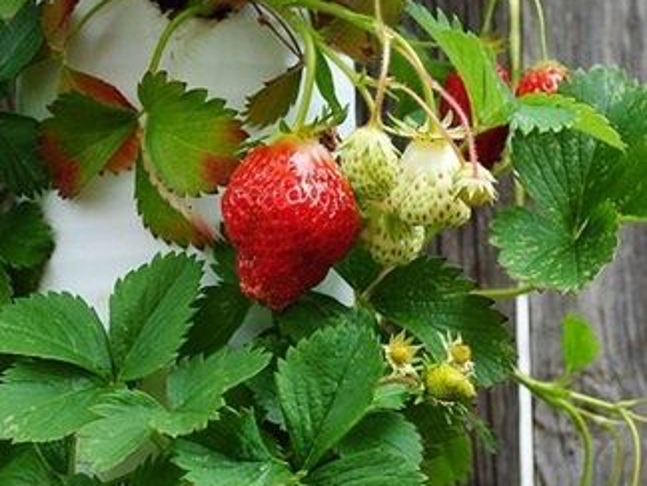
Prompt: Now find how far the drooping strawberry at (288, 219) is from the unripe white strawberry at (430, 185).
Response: 3.5 centimeters

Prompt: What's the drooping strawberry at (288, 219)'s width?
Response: 3.4 centimeters

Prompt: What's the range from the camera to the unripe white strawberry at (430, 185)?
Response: 74.1 centimeters

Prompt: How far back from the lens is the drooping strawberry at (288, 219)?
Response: 74.5 centimeters

